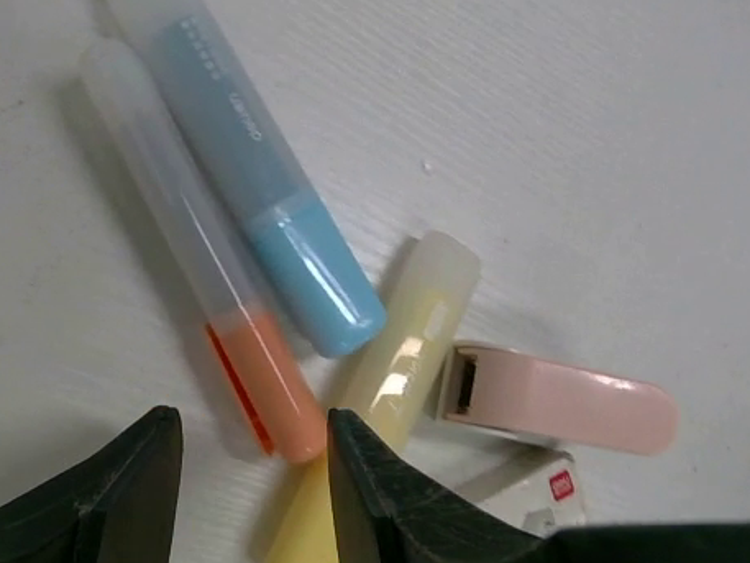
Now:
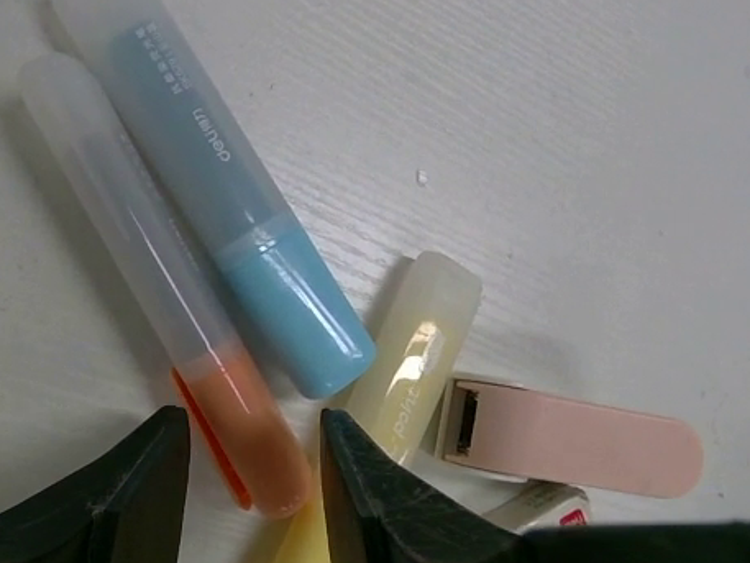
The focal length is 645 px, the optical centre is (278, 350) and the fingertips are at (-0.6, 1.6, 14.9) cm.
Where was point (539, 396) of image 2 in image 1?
[533, 360]
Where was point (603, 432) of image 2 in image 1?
[587, 392]
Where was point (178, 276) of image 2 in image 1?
[214, 239]
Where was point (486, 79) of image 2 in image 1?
[485, 81]
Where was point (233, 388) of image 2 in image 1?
[260, 342]
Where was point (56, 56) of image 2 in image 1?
[112, 42]
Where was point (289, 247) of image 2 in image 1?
[311, 220]
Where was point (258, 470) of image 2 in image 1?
[280, 419]
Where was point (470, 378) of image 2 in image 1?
[470, 344]
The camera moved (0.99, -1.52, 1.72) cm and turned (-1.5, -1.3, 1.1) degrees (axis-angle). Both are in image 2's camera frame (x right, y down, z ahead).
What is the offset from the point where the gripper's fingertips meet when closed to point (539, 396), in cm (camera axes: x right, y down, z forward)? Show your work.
In image 1: (533, 360)
Lens distortion: small
With the camera's turn undone = (533, 360) rotated by (1.5, 1.3, -1.1) degrees = (550, 338)
Shift in y = 338 - 396 = -58 px
Pixels from centre = 338 - 350 = -12 px
Depth = (focal length · move down - pixels from centre · move ahead) / shift = (645 · (-1.52) - (-12) · 1.72) / (-58) = (-980.4 - (-20.64)) / (-58) = -959.76 / (-58) = 16.5 cm
Right of the camera = (x - centre x) · depth / focal length = (539 - 278) · 16.5 / 645 = 6.7 cm
Down from the camera = (y - centre y) · depth / focal length = (396 - 350) · 16.5 / 645 = 1.2 cm
Offset = (right, down, depth) - fingertips = (6.7, 1.2, 16.5) - (-0.6, 1.6, 14.9) = (7.3, -0.4, 1.6) cm
If I closed now, would that point be between the fingertips? no
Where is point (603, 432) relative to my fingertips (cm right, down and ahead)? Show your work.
In image 1: (587, 392)
Lens distortion: small
With the camera's turn undone = (587, 392) rotated by (1.5, 1.3, -1.1) degrees = (605, 369)
Shift in y = 369 - 432 = -63 px
Pixels from centre = 369 - 350 = 19 px
Depth = (focal length · move down - pixels from centre · move ahead) / shift = (645 · (-1.52) - 19 · 1.72) / (-63) = (-980.4 - 32.68) / (-63) = -1013.08 / (-63) = 16.1 cm
Right of the camera = (x - centre x) · depth / focal length = (603 - 278) · 16.1 / 645 = 8.1 cm
Down from the camera = (y - centre y) · depth / focal length = (432 - 350) · 16.1 / 645 = 2.0 cm
Offset = (right, down, depth) - fingertips = (8.1, 2.0, 16.1) - (-0.6, 1.6, 14.9) = (8.7, 0.4, 1.2) cm
If I closed now, would that point be between the fingertips? no
